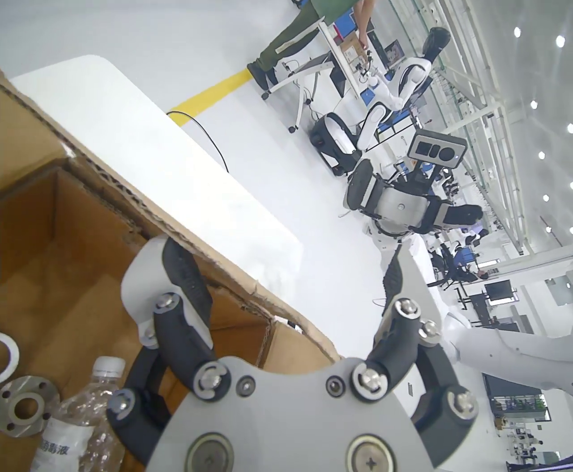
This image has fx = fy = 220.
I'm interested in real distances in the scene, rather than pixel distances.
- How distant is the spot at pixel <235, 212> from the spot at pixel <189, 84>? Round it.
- 1.4 m.
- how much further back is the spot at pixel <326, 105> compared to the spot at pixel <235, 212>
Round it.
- 2.6 m.
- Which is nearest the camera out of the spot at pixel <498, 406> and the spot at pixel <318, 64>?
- The spot at pixel <318, 64>.
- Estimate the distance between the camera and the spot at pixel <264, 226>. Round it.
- 0.5 m.
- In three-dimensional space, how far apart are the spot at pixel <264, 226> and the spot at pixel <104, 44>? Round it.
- 1.4 m.
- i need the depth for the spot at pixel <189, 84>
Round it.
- 1.4 m.
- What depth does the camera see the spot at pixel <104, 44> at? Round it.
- 1.0 m.
